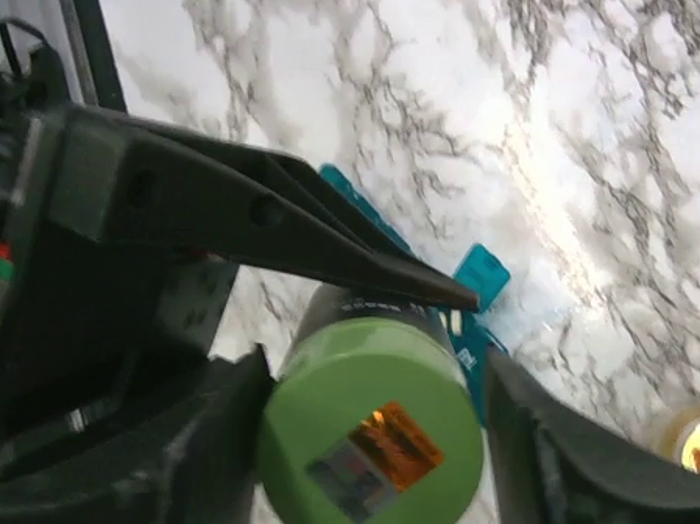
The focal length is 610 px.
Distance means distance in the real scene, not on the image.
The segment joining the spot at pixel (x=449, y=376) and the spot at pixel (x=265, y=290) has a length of thirty-one centimetres.
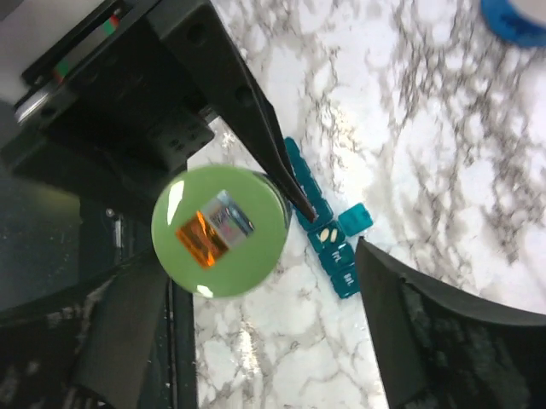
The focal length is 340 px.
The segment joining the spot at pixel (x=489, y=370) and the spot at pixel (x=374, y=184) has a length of thirty-seven centimetres.
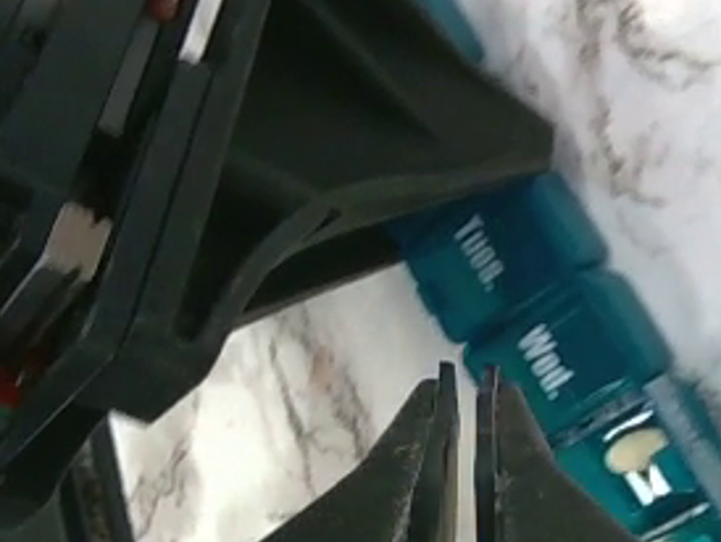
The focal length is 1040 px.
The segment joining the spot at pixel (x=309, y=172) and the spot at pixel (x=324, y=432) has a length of fourteen centimetres.
